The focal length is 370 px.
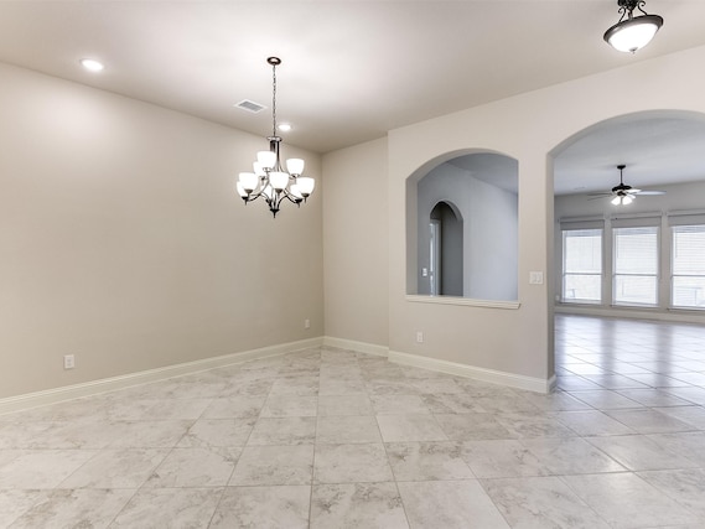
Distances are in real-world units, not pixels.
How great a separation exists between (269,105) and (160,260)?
213 centimetres

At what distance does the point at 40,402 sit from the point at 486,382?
4422 mm

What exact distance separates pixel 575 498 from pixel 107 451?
9.90ft

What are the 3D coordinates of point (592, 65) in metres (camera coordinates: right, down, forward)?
(2.13, -1.77, 3.31)

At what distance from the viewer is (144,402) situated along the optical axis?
354 cm

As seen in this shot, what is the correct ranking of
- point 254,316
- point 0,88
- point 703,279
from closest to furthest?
point 0,88 < point 254,316 < point 703,279

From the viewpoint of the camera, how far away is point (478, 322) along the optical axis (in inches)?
166

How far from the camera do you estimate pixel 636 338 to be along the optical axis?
6.46 metres

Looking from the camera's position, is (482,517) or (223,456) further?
(223,456)

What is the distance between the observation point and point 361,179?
5.49 metres

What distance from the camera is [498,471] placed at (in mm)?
2348

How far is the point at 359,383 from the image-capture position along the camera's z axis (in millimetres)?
4079

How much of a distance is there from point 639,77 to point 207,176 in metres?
4.54

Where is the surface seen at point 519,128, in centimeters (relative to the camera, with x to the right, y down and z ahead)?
(176, -144, 393)

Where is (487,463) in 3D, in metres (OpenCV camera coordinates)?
(0.88, 1.31, 2.44)

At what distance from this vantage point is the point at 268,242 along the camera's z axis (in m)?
5.22

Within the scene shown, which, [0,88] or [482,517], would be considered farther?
[0,88]

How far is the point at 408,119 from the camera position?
4581mm

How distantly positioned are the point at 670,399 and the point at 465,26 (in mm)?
3871

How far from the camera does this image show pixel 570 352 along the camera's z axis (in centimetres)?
552

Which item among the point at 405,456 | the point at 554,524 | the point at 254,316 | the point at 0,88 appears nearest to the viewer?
the point at 554,524

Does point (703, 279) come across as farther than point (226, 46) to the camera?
Yes

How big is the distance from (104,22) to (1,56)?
127cm
